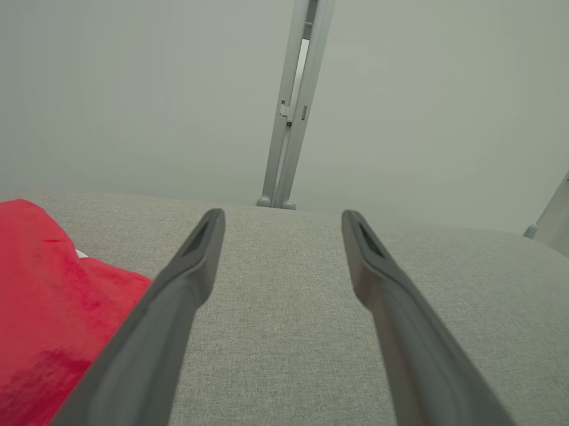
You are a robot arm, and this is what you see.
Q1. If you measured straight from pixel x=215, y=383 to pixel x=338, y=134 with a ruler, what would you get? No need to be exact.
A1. 65 cm

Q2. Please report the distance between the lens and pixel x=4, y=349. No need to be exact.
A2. 15 cm

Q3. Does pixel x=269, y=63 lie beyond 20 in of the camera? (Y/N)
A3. Y

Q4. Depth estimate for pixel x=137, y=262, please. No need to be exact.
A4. 29 cm

